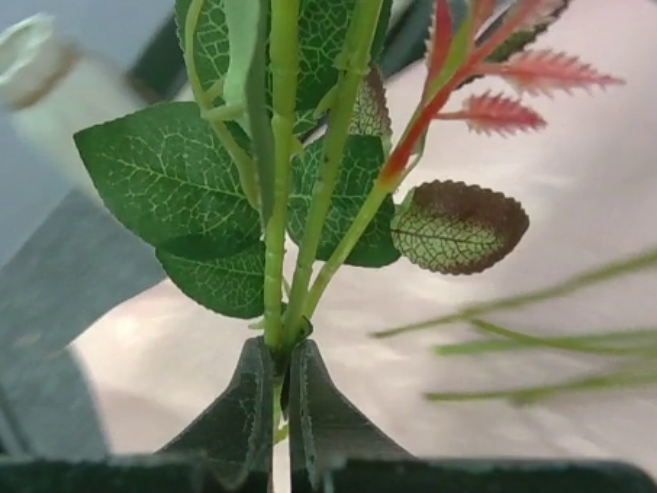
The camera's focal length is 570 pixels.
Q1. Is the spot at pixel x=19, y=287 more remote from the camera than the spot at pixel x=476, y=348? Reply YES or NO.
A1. YES

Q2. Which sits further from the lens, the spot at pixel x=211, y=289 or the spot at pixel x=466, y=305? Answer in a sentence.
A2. Of the spot at pixel x=466, y=305 and the spot at pixel x=211, y=289, the one farther from the camera is the spot at pixel x=466, y=305.

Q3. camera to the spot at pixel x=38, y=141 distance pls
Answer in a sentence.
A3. The depth of the spot at pixel x=38, y=141 is 0.404 m.

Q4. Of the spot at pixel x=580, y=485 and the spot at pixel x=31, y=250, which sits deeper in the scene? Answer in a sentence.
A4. As for the spot at pixel x=580, y=485 and the spot at pixel x=31, y=250, the farther away is the spot at pixel x=31, y=250.

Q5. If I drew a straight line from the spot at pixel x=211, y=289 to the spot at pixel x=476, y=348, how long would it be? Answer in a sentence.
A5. From the spot at pixel x=211, y=289 to the spot at pixel x=476, y=348 it is 0.296 m.

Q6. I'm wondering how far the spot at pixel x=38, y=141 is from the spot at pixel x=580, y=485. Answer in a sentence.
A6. The segment joining the spot at pixel x=580, y=485 and the spot at pixel x=38, y=141 has a length of 0.445 m.

